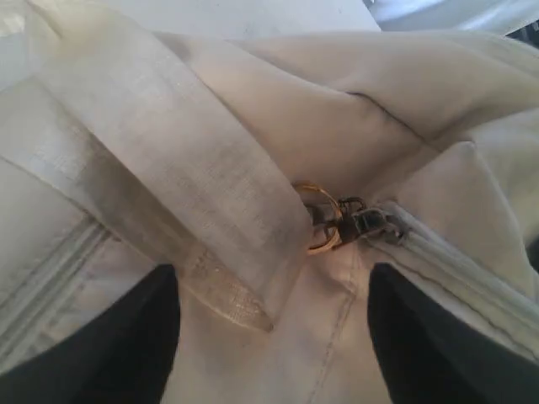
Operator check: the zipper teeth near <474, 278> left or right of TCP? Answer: right
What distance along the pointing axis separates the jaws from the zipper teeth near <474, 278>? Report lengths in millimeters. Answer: 22 millimeters
